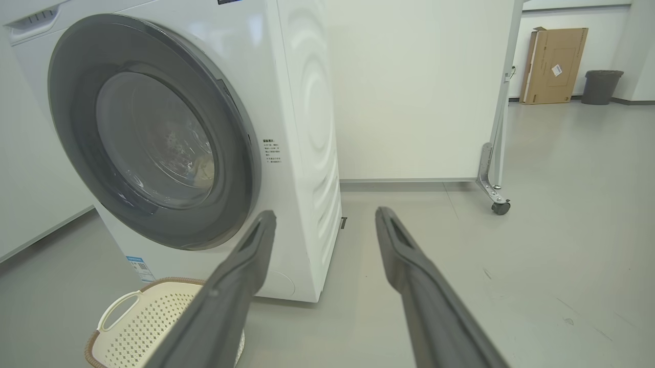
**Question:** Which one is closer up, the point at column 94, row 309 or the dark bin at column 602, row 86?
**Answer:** the point at column 94, row 309

